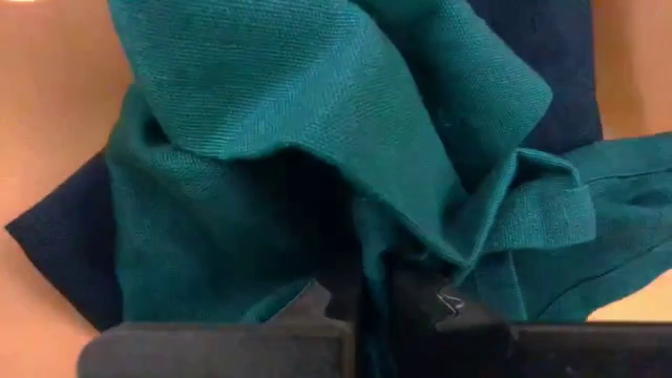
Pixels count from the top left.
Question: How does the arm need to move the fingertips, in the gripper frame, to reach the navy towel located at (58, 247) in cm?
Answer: 9.1 centimetres to the left / 0.8 centimetres up / 1.1 centimetres back

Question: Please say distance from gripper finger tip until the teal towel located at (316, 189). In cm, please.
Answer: 2.9 centimetres

